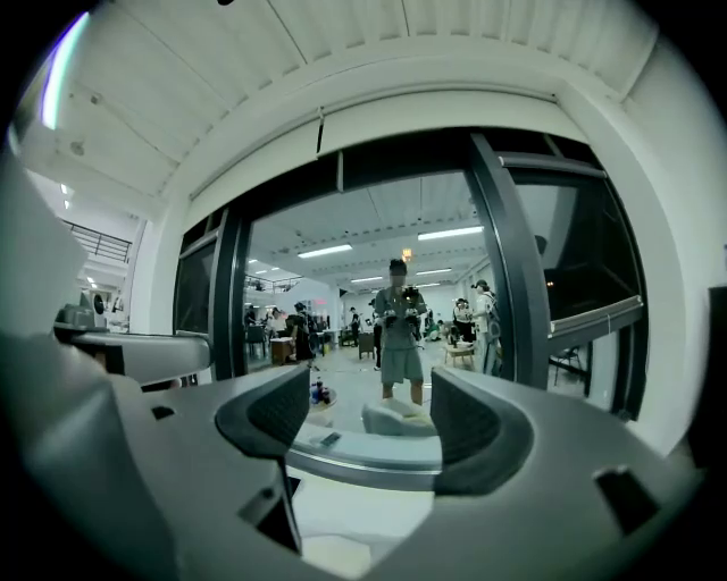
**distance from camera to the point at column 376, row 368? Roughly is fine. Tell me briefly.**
3.8 m from the camera.

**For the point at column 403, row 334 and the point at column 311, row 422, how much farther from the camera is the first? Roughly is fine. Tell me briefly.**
About 0.5 m.

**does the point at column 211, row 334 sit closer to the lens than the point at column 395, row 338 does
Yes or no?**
Yes

